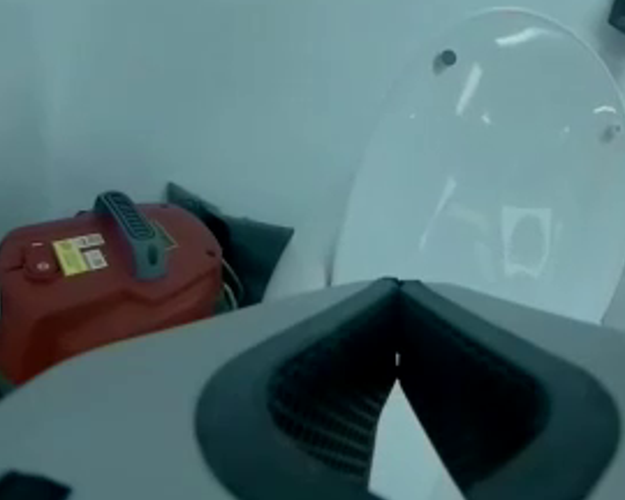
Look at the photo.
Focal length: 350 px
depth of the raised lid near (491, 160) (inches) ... 12.2
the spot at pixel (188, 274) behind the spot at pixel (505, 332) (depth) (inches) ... 13.5
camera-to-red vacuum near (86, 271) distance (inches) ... 14.8
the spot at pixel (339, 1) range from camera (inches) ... 19.6
